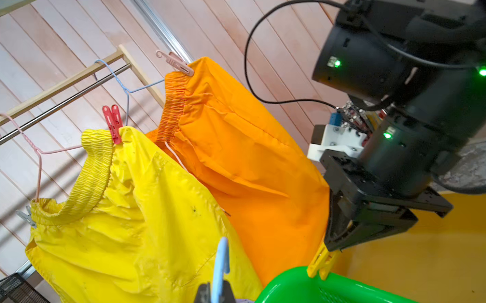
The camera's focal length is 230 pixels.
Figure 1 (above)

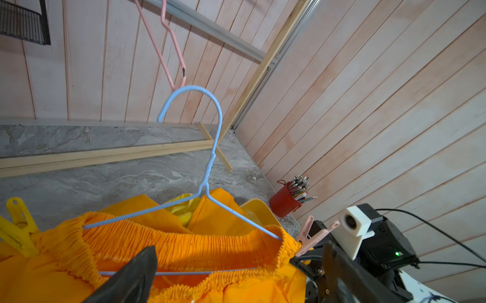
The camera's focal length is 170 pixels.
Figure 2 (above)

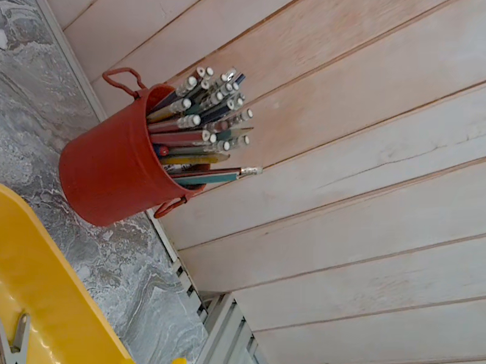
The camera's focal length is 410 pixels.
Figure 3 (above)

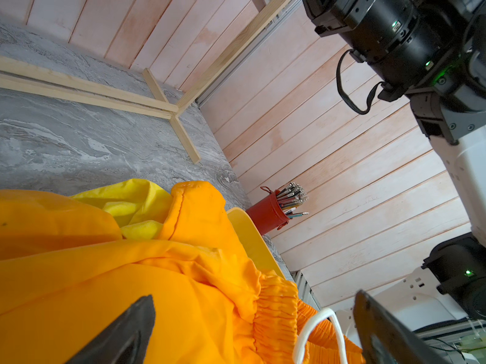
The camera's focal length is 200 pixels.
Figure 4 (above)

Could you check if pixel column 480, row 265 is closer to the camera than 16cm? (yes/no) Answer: no
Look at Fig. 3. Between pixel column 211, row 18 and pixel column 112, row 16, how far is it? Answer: 12.0cm
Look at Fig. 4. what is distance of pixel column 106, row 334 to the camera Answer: 7.2cm
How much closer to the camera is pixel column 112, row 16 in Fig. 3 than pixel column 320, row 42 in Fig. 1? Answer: 10.1cm
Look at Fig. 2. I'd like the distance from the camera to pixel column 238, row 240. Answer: 26.3cm
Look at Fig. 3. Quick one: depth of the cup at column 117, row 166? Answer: 34.4cm
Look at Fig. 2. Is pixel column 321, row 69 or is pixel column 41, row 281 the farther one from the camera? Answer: pixel column 321, row 69
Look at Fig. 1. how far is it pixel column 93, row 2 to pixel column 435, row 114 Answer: 92.7cm
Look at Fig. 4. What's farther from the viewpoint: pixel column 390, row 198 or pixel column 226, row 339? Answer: pixel column 390, row 198
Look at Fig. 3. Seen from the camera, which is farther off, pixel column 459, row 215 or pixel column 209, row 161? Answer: pixel column 459, row 215
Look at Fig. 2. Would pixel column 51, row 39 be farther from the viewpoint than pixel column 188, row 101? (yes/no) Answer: no
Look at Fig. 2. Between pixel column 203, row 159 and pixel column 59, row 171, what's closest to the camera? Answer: pixel column 59, row 171
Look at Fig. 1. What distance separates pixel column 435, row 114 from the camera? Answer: 18.7cm
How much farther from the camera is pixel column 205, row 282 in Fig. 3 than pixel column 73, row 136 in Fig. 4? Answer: 27.1cm
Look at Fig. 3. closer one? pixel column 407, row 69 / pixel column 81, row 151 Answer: pixel column 81, row 151
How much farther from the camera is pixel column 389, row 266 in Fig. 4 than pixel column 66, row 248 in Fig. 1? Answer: 18.6cm
